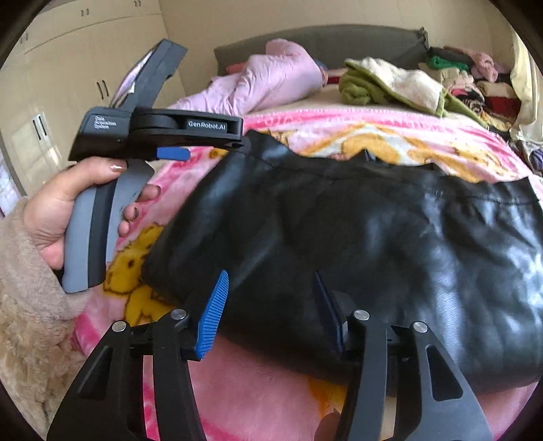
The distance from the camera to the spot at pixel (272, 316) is 12.9cm.
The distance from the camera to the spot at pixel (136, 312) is 18.1cm.
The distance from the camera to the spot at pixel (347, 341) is 6.2cm.
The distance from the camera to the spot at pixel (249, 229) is 18.5cm.
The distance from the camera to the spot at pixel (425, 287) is 10.8cm.
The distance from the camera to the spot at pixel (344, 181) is 20.5cm.
